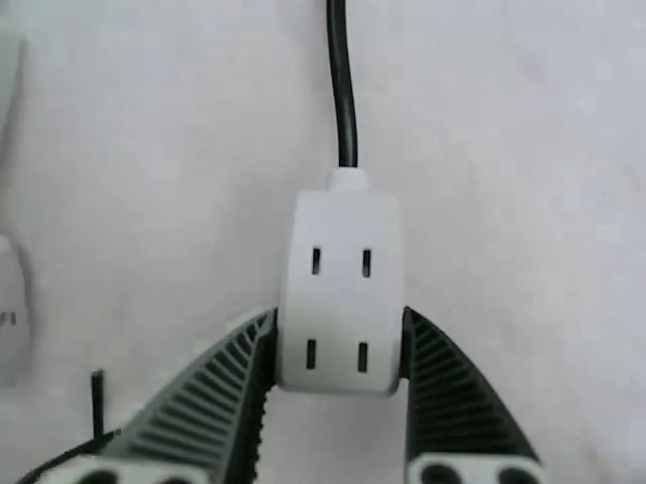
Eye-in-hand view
**Need to know how long the white outlet block at (340,273) is before moving on. (in inches) Answer in a sentence.**
It comes to about 2.3 inches.

**Before I do anything, I need to know how wide the white outlet block at (340,273) is. (in inches) Tell me briefly.**
About 1.2 inches, judging by the image.

**Checking: how far is the table at (525,151) from my camera right now? (in inches) Answer in a sentence.**
It's about 5.4 inches away.

